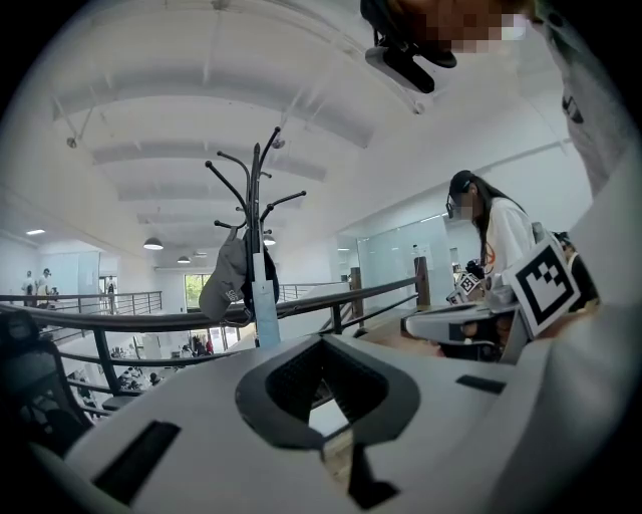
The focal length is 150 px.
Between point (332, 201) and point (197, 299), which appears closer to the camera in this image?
point (332, 201)

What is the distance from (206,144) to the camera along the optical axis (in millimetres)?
2126

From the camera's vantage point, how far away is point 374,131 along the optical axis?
227.0 cm

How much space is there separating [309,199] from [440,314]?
4.720 m

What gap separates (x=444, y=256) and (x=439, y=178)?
2.347m

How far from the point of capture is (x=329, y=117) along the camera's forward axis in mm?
1958

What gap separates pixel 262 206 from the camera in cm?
457.9

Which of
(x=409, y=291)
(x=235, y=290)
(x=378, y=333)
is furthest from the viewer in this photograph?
(x=409, y=291)

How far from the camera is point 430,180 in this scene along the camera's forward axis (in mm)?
1683

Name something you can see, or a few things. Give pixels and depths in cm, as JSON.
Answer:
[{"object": "grey cap", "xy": [223, 285], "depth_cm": 39.9}, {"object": "umbrella", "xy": [264, 300], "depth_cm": 40.6}, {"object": "stand", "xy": [255, 191], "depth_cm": 51.2}]

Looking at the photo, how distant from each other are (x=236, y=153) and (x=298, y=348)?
3.830m

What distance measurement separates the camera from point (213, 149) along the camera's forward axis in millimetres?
2297

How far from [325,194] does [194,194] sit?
358.2 cm

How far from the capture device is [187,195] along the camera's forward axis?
10.232 feet

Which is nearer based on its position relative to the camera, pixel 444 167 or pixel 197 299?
pixel 444 167

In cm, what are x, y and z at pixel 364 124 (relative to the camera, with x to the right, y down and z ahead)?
(79.2, -242.3, 214.4)

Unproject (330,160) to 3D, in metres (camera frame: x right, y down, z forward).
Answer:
(0.235, -2.352, 3.208)

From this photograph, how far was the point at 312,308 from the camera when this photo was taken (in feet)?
3.030
